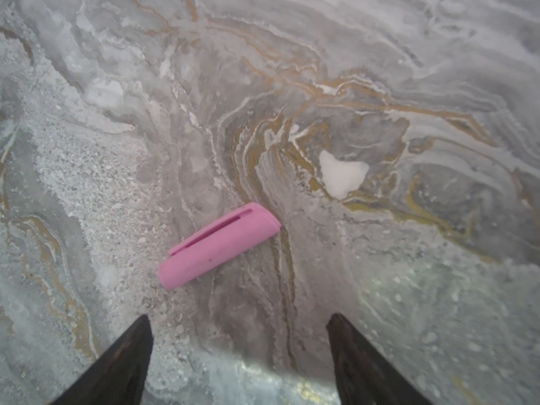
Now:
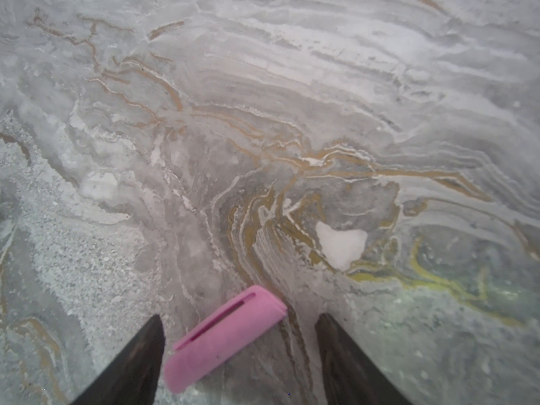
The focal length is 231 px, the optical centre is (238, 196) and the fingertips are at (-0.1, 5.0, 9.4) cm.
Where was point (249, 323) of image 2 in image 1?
[244, 234]
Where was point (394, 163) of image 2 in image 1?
[409, 99]
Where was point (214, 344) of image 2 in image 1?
[208, 250]
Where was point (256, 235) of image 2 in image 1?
[259, 157]
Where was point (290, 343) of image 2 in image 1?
[278, 260]
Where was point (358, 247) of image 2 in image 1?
[358, 178]
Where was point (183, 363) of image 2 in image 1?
[177, 266]
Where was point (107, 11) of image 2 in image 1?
out of view
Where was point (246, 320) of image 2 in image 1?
[241, 232]
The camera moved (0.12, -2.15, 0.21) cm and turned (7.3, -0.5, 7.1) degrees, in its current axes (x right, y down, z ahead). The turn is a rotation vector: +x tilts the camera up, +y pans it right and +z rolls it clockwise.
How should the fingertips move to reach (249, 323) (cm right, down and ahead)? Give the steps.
Same point in image 1: (244, 234)
Lens distortion: small, but non-square pixels can throw off triangulation
Depth by eye ≈ 9.6 cm
Right of the camera ≈ 0.5 cm
Down from the camera ≈ 4.9 cm
From the fingertips = (right, down, depth) - fingertips = (0.5, 4.9, 9.6) - (-0.1, 5.0, 9.4) = (0.6, -0.1, 0.2) cm
Would closing now pinch that exact spot? yes
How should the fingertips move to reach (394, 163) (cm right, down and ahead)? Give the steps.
Same point in image 1: (409, 99)
Lens distortion: small
Corrected for the turn = (409, 99) rotated by (-7.3, 0.5, -7.1) degrees = (393, 112)
Disparity in y = 112 - 163 = -51 px
Pixels from centre = 112 - 196 = -84 px
Depth = (focal length * move down - pixels from centre * move ahead) / disparity = (231 * (-2.15) - (-84) * 0.21) / (-51) = (-496.65 - (-17.64)) / (-51) = -479.01 / (-51) = 9.4 cm
Right of the camera = (x - centre x) * depth / focal length = (394 - 238) * 9.4 / 231 = 6.3 cm
Down from the camera = (y - centre y) * depth / focal length = (163 - 196) * 9.4 / 231 = -1.3 cm
From the fingertips = (right, down, depth) - fingertips = (6.3, -1.3, 9.4) - (-0.1, 5.0, 9.4) = (6.4, -6.3, 0.0) cm
Would closing now pinch that exact spot? no
